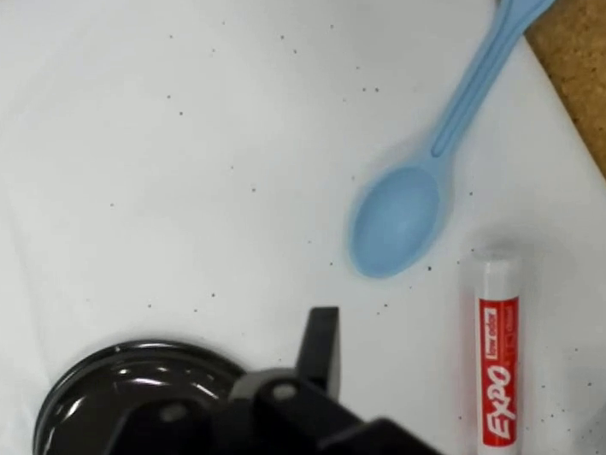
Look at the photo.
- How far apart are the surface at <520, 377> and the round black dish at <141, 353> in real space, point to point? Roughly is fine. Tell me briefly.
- That's roughly 6 in.
